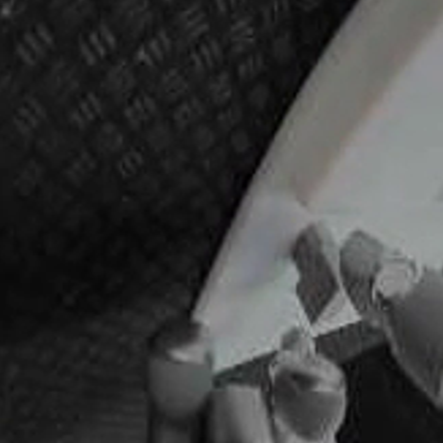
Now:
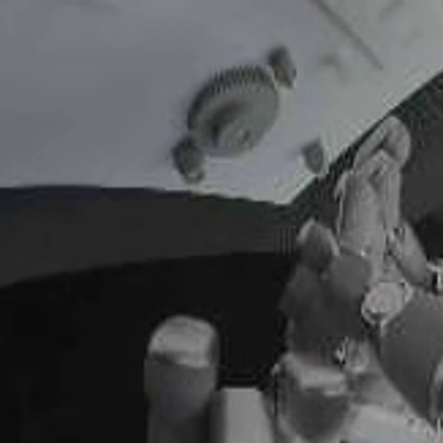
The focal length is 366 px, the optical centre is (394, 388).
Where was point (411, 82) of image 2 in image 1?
out of view
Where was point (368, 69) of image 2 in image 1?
out of view
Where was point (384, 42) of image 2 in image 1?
out of view
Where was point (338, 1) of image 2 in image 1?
out of view
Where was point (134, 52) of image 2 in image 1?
out of view
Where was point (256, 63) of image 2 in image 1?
out of view
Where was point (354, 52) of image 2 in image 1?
out of view
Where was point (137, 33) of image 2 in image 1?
out of view
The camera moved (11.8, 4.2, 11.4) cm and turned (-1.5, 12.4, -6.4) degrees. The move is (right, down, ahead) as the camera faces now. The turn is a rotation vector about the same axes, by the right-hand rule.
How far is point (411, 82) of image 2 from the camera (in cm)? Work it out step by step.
Match in image 1: out of view, so can't triangulate
Depth by eye ≈ 27.5 cm
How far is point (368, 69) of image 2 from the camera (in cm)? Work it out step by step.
Match in image 1: out of view, so can't triangulate
Depth by eye ≈ 23.4 cm
